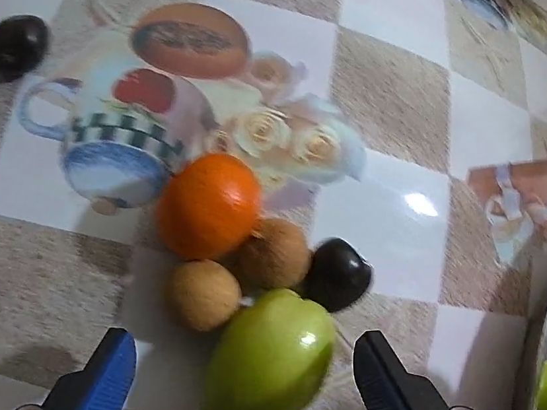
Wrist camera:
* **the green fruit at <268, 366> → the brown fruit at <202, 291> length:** 1.3 inches
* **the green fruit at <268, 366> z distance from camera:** 4.5 inches
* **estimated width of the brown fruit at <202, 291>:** 0.9 inches
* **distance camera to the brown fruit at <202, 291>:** 5.0 inches
